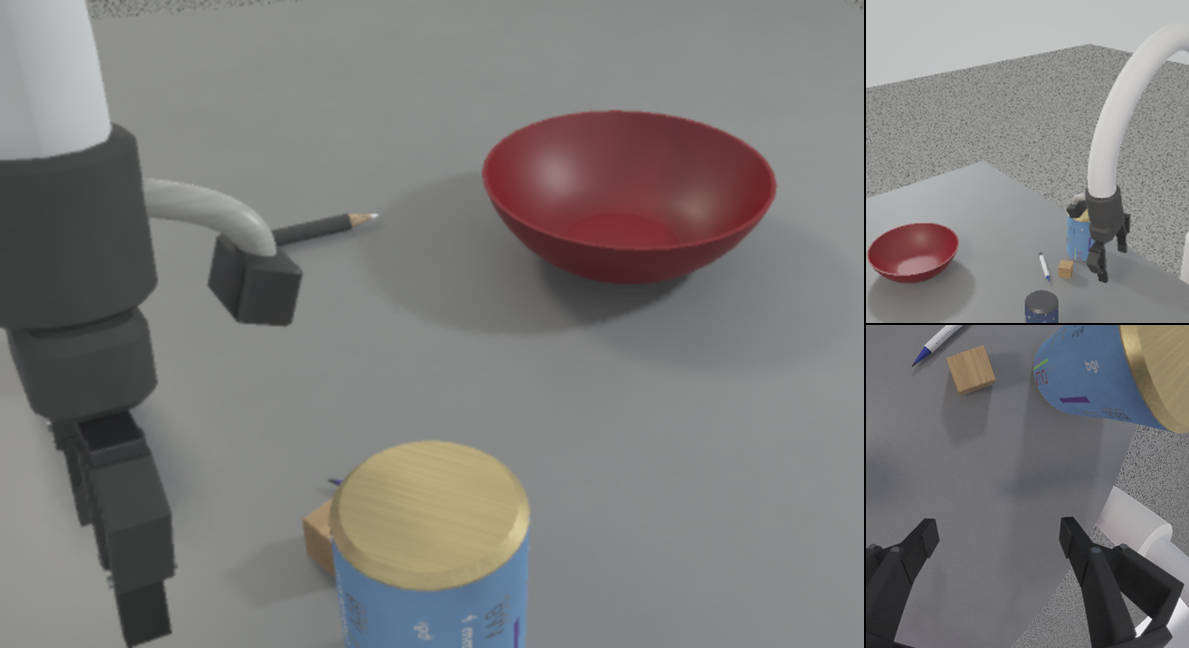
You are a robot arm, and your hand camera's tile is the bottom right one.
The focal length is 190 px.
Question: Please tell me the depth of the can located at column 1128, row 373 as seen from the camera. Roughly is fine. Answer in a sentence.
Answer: Measured from the camera, the can located at column 1128, row 373 is 5 centimetres away.

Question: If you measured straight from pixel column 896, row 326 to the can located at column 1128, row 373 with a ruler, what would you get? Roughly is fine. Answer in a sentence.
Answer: The vector from pixel column 896, row 326 to the can located at column 1128, row 373 has a length of 17 centimetres.

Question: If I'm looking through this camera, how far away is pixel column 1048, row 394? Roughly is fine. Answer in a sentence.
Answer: From where the picture was taken, pixel column 1048, row 394 is about 13 centimetres away.

